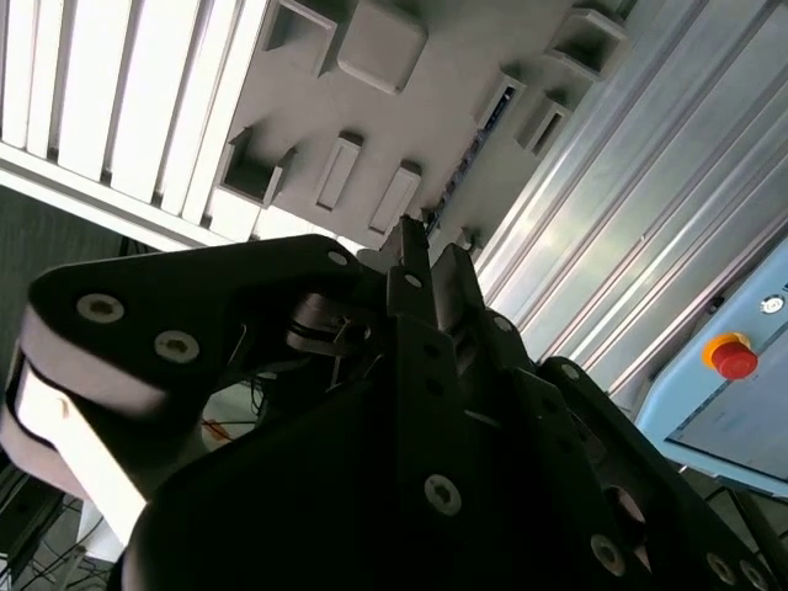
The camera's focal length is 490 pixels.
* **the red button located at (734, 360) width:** 30mm
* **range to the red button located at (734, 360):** 372mm
